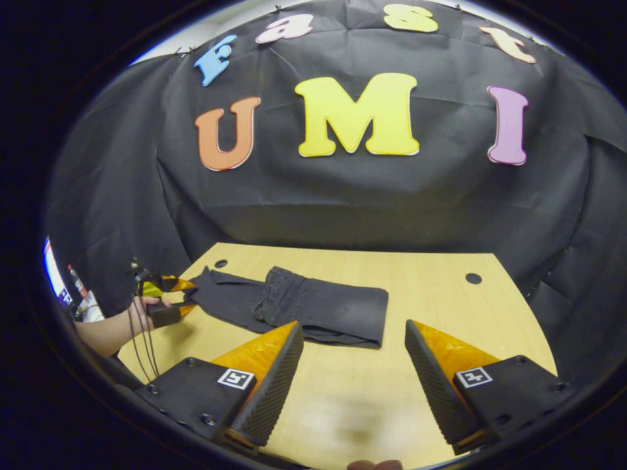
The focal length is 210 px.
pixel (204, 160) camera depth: 0.70 m
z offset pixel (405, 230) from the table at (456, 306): 0.23 m
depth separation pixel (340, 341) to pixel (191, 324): 0.09 m
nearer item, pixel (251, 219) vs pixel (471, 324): pixel (471, 324)
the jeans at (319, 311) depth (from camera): 0.44 m
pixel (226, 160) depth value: 0.67 m
